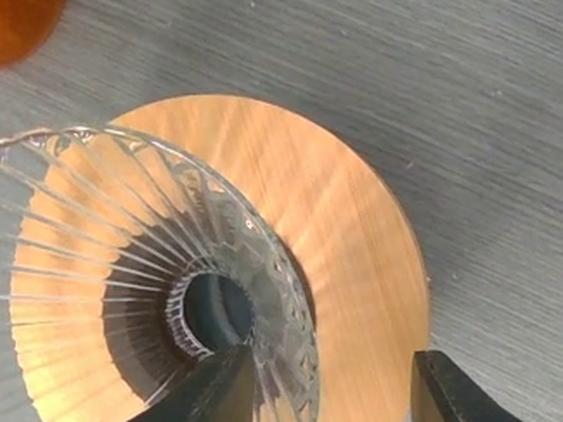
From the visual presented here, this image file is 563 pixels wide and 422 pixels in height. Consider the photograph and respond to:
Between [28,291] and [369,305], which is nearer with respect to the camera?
[369,305]

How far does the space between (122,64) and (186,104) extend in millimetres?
173

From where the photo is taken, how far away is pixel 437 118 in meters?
0.329

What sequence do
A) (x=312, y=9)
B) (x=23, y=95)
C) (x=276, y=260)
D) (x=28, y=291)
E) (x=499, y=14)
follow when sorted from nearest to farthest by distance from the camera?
(x=276, y=260)
(x=28, y=291)
(x=499, y=14)
(x=312, y=9)
(x=23, y=95)

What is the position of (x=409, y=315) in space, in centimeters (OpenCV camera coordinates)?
(3.3, 2.7, 19.0)

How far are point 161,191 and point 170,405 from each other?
101 mm

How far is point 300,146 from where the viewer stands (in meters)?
0.197

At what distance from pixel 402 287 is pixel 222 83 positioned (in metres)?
0.190

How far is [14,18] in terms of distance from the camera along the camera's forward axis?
366 mm

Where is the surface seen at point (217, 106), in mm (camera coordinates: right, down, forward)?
(-16, -27, 203)

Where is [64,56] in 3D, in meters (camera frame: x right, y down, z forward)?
(-0.103, -0.073, 0.375)

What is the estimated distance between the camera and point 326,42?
13.47 inches

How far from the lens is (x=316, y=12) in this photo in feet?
1.126

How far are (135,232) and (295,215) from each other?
0.045 metres

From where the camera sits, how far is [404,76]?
333mm

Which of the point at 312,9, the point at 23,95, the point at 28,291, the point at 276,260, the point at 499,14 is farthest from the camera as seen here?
the point at 23,95

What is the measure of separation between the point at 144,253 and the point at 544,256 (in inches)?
7.34

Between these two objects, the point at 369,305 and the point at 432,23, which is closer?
the point at 369,305

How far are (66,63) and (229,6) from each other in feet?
0.279

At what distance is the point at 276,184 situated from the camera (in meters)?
0.199

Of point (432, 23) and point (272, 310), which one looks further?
point (432, 23)

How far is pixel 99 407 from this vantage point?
0.697ft

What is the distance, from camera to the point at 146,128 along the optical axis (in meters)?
0.209
